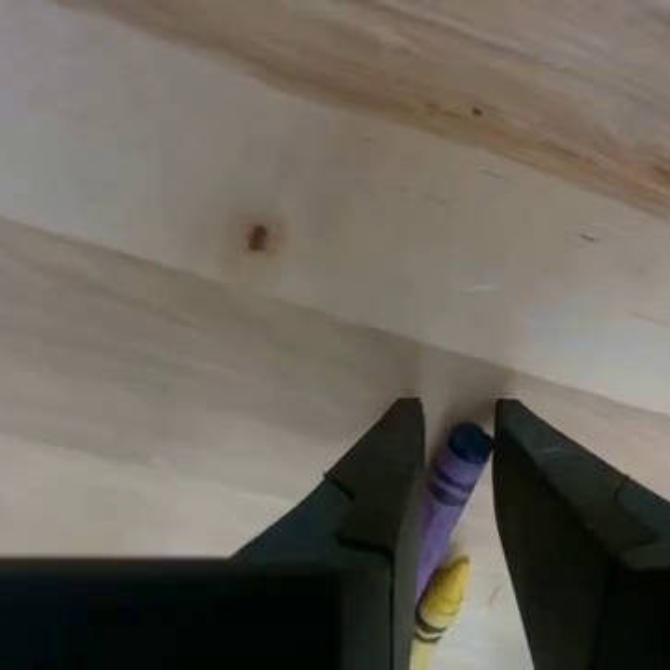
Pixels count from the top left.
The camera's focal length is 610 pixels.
Fingertips to the yellow crayon seen at column 440, row 596: how far? Round it.
Answer:
roughly 4 cm
How far is the purple crayon seen at column 449, row 494 from me, looking through this camera? Round it.
Answer:
roughly 11 cm
